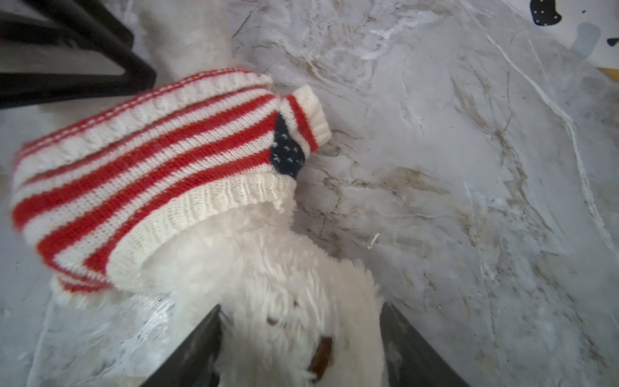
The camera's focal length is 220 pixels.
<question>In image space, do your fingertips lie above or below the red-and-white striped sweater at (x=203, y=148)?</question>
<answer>below</answer>
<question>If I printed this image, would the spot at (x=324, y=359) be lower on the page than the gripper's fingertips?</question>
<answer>yes</answer>
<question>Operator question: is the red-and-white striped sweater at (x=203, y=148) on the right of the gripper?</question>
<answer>no</answer>
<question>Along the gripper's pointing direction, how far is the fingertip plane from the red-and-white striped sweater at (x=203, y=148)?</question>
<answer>roughly 5.6 cm</answer>
